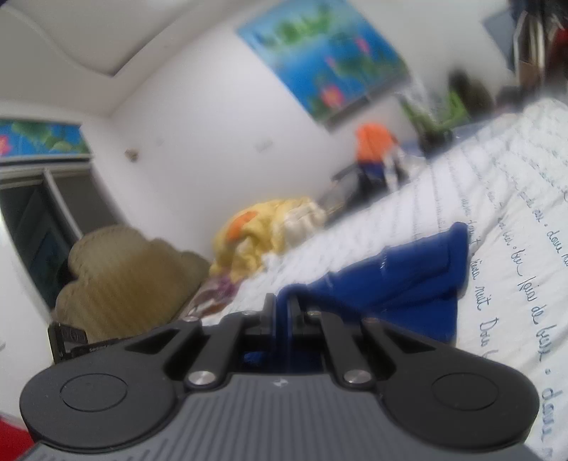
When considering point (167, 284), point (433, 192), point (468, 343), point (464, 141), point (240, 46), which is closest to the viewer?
point (468, 343)

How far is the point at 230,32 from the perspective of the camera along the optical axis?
2138 mm

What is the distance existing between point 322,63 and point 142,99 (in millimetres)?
1952

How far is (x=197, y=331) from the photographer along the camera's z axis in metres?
0.08

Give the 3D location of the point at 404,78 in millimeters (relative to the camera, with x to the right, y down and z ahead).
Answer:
(1241, -1633, 2128)

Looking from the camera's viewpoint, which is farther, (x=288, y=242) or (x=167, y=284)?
(x=167, y=284)

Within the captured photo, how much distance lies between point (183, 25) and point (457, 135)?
258.5 cm

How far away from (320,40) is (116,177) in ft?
7.83

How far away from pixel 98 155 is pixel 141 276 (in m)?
1.29

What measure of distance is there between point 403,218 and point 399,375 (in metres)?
0.66

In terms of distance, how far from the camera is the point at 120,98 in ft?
7.20

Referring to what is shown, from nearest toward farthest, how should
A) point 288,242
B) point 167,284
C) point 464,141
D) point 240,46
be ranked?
point 464,141 < point 288,242 < point 167,284 < point 240,46

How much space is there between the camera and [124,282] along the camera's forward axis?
4.692 feet

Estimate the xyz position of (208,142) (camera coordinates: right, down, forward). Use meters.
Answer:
(-0.740, -0.969, 2.460)

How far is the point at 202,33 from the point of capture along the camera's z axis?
2.14 metres

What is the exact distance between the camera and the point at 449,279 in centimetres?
32.0

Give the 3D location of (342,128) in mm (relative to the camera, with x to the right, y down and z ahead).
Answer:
(573, -1060, 2341)

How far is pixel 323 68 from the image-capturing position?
7.203 ft

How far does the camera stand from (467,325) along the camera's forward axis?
24.6cm

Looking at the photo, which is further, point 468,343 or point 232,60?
point 232,60

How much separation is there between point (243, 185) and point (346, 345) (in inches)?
101.05

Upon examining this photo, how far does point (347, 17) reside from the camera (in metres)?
2.00

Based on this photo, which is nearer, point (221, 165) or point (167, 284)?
point (167, 284)
